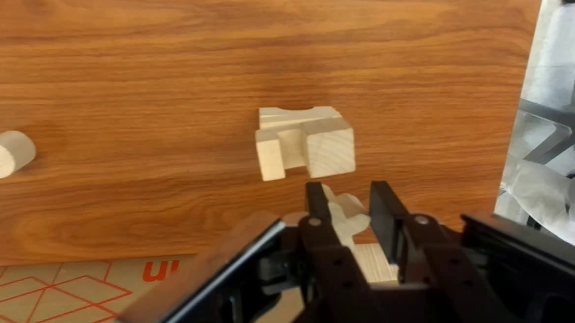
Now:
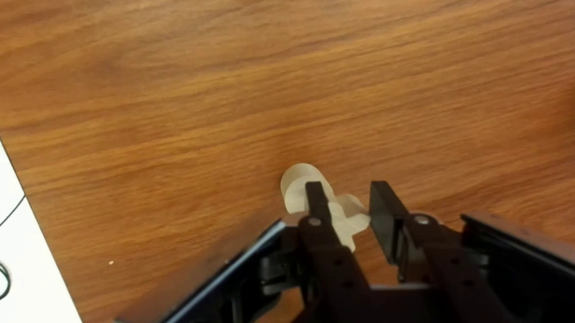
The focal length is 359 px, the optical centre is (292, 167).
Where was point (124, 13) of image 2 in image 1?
out of view
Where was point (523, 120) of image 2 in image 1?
[202, 129]
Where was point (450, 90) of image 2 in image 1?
[140, 95]
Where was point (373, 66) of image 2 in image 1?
[72, 62]
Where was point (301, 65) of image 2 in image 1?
[8, 48]
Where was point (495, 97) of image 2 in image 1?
[178, 107]
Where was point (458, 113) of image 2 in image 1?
[148, 114]
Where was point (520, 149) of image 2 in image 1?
[200, 151]
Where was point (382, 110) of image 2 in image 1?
[82, 98]
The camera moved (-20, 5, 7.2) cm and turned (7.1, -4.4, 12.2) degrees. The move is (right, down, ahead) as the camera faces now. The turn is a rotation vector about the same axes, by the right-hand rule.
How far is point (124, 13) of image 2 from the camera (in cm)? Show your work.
In image 1: out of view, so can't triangulate
Depth ≈ 19.4 cm
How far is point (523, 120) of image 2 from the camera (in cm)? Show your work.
In image 1: (202, 129)
Lens distortion: small
Corrected for the turn = (202, 129) rotated by (-7.1, 4.4, -12.2) degrees = (230, 190)
Shift in x = 230 - 523 = -293 px
Pixels from centre = 230 - 292 = -62 px
Depth = (focal length * move right - pixels from centre * move ahead) / shift = (359 * (-20) - (-62) * 7.2) / (-293) = (-7180 - (-446.4)) / (-293) = -6733.6 / (-293) = 23.0 cm
